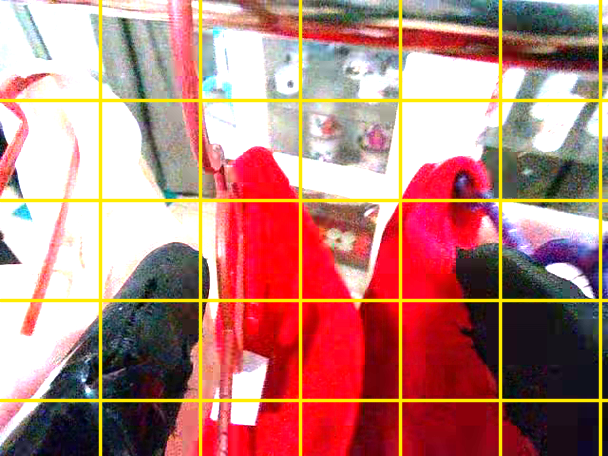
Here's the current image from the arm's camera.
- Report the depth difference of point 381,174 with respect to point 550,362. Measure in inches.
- 26.3 inches
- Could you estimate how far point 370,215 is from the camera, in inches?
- 33.4 inches
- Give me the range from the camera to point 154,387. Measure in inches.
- 2.5 inches
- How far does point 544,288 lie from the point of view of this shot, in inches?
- 2.8 inches
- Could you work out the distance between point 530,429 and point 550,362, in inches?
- 0.5 inches
